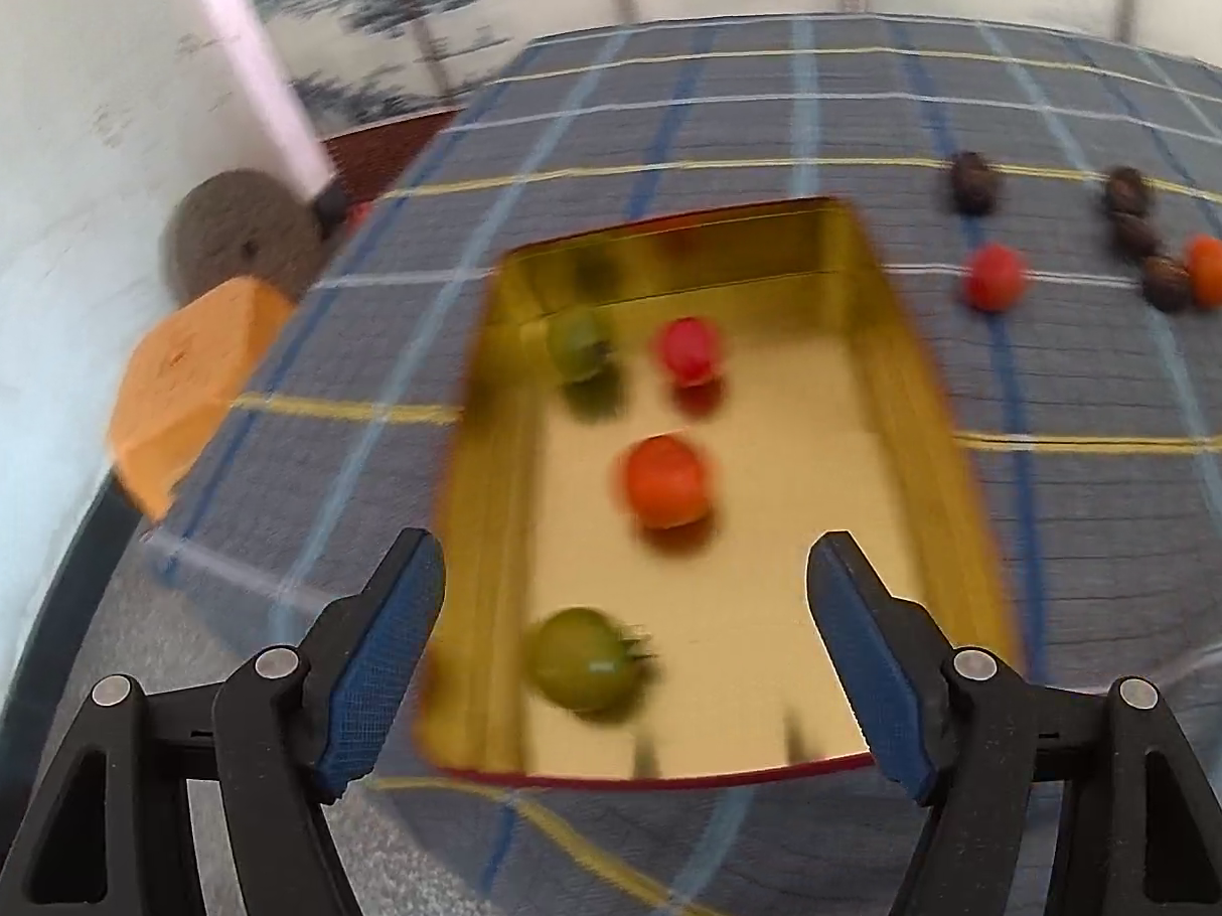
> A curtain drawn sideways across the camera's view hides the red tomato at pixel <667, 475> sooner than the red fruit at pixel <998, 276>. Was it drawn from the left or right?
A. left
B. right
A.
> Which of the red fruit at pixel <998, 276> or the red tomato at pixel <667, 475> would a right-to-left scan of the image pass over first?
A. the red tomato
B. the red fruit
B.
